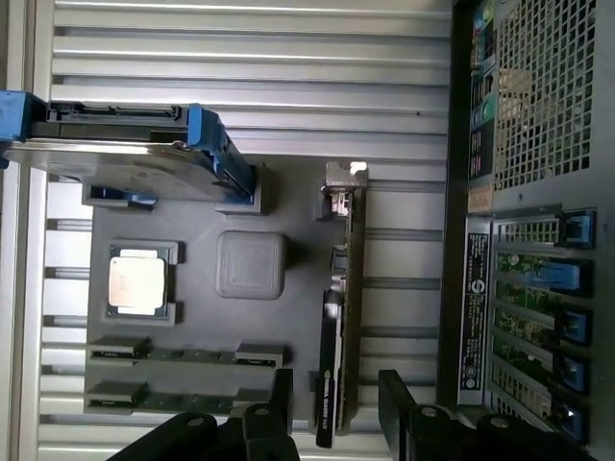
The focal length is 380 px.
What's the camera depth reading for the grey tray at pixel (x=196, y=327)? About 299 mm.
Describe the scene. A gray fixture holding computer parts, including a processor, a long card and a blue-ended drive caddy, sits on a slatted metal surface. Metal computer equipment with perforated panels and blue tabs stands on the right. Black gripper fingers reach in from the bottom.
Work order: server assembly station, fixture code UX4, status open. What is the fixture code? The fixture code is UX4.
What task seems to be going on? Robotic handling of computer parts
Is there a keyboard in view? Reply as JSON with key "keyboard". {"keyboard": "no"}
